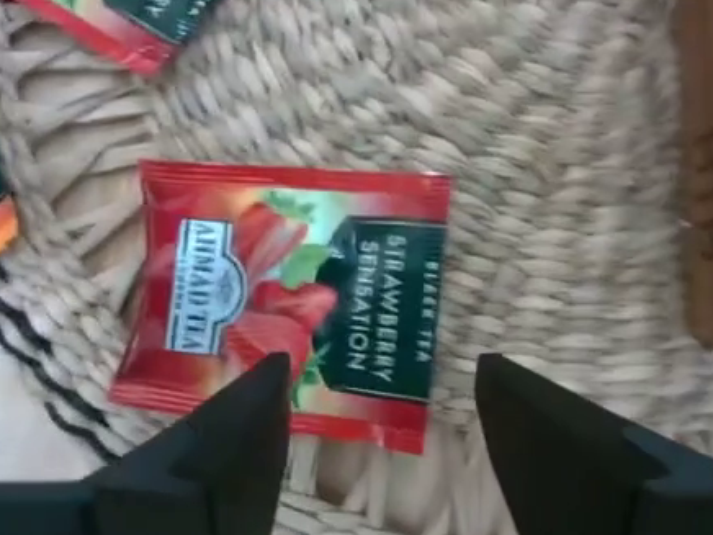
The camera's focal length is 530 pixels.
Give the 3D distance separating the point at (391, 300) and the point at (290, 226).
Answer: 3.0 centimeters.
What distance separates the point at (542, 67) from the point at (10, 141)?
Answer: 14.2 centimeters.
What is the distance between the point at (10, 46) and the point at (291, 344), measured point to point?
Answer: 11.4 centimeters.
Give me the depth of the point at (10, 141).
Answer: 13.8 centimeters.
How much distance separates the camera from the point at (391, 300)?
Answer: 12.5 centimeters.
i need the depth for the point at (661, 339)
Answer: 13.2 centimeters.
From where this photo was taken, how far away is the point at (10, 46)?
Answer: 14.2 centimeters.
